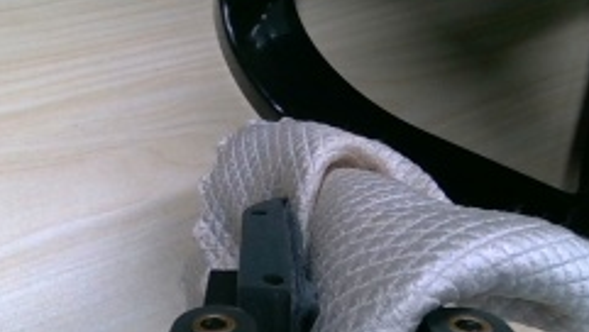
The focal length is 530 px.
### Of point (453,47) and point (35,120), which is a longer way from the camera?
point (453,47)

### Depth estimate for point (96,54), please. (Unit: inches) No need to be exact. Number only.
10

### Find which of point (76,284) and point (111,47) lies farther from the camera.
point (111,47)

